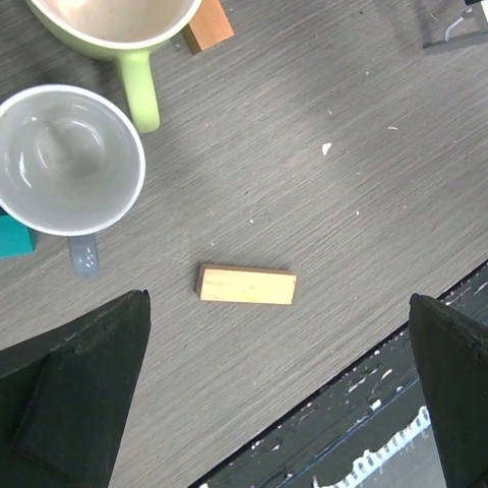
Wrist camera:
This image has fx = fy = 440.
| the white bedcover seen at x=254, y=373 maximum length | white bedcover not found |
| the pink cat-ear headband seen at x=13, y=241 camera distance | pink cat-ear headband not visible |
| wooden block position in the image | x=248, y=285 |
